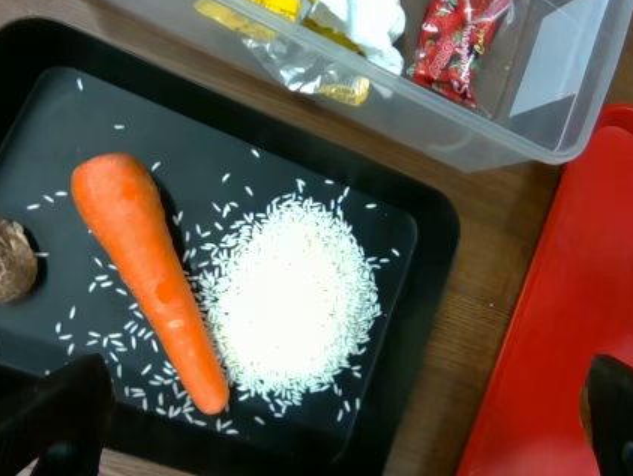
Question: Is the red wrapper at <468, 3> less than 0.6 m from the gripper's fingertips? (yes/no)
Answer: Yes.

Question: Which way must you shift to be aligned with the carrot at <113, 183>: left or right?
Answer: Left, judging by the image.

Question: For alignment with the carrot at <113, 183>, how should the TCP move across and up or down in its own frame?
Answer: Move the gripper 0.119 m to the left and 0.025 m down.

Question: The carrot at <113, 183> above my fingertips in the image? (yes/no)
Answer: Yes.

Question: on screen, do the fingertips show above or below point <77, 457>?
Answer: In the photo, the fingertips are above point <77, 457>.

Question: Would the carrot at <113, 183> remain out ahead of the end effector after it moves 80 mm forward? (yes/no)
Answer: Yes.

